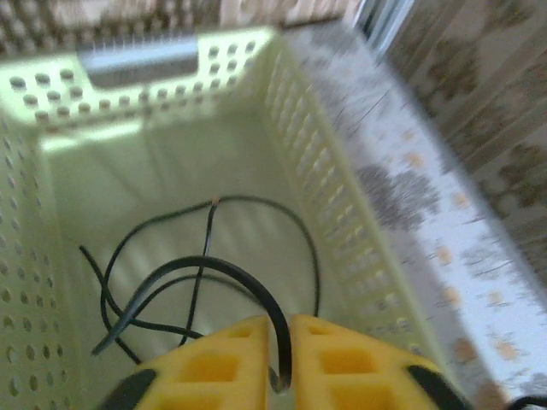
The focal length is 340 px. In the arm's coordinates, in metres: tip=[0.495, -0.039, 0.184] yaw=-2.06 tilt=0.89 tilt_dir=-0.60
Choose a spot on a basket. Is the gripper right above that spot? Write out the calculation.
Basket: pixel (105, 153)
Spot straight below the gripper: (248, 350)
Gap right in the picture ≈ -0.123 m
Gap up in the picture ≈ 0.151 m
Picture right, in the arm's axes = (cos(yaw), sin(yaw)) = (cos(-2.06), sin(-2.06)) = (-0.470, -0.883)
Picture up, in the arm's axes = (-sin(yaw), cos(yaw)) = (0.883, -0.470)
Move = gap right × picture right + gap up × picture up = -0.123 × (-0.470, -0.883) + 0.151 × (0.883, -0.470) = (0.191, 0.038) m
Goal = tip + move = (0.495, -0.039) + (0.191, 0.038) = (0.686, -0.001) m
Length of the move = √(0.191² + 0.038²) = 0.195 m
Lined up (within 0.02 m)? 0.195 ≥ 0.02, so no
